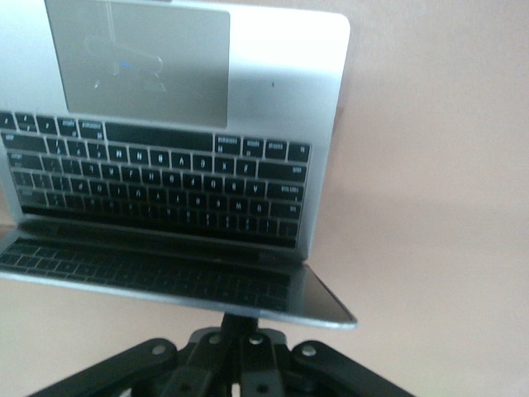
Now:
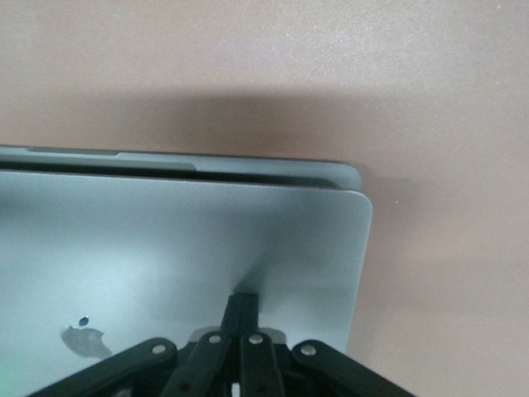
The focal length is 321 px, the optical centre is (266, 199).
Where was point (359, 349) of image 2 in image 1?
[339, 177]
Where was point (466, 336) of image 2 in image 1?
[416, 166]
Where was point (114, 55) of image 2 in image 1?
out of view
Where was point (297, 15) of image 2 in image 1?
out of view
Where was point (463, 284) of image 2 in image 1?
[416, 123]
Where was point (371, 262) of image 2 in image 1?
[352, 103]
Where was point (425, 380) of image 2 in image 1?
[384, 204]
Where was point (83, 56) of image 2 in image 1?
out of view
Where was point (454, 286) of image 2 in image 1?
[409, 124]
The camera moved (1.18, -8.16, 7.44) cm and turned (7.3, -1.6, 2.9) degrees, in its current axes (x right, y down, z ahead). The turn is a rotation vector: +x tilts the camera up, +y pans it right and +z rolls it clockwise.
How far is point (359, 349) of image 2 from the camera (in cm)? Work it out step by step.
Match in image 1: (339, 177)
Lens distortion: small
Without the rotation = (339, 177) rotated by (-7.3, 1.6, -2.9) degrees = (348, 214)
Disparity in y = 214 - 349 = -135 px
Pixels from centre = 214 - 199 = 15 px
Depth = (focal length * move down - pixels from centre * move ahead) / disparity = (321 * (-8.16) - 15 * 7.44) / (-135) = (-2619.36 - 111.6) / (-135) = -2730.96 / (-135) = 20.2 cm
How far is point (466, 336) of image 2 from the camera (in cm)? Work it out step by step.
Match in image 1: (416, 166)
Lens distortion: small
Without the rotation = (416, 166) rotated by (-7.3, 1.6, -2.9) degrees = (425, 199)
Disparity in y = 199 - 336 = -137 px
Pixels from centre = 199 - 199 = 0 px
Depth = (focal length * move down - pixels from centre * move ahead) / disparity = (321 * (-8.16) - 0 * 7.44) / (-137) = (-2619.36 - 0) / (-137) = -2619.36 / (-137) = 19.1 cm
